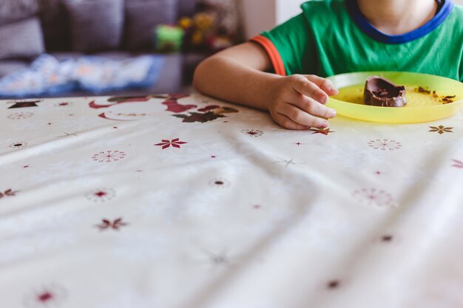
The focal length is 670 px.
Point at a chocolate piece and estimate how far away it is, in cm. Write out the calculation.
Pixel: (384, 93)
Opposite edges: (365, 88), (406, 99)
Apparent size = sqrt((406 - 365)^2 + (99 - 88)^2) = 42 px
True size ≈ 5.0 cm
Distance = focal length * true size / apparent size = 670 * 5.0 / 42 = 79.8 cm
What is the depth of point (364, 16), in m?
0.949
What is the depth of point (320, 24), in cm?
96.0
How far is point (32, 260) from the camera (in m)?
0.523
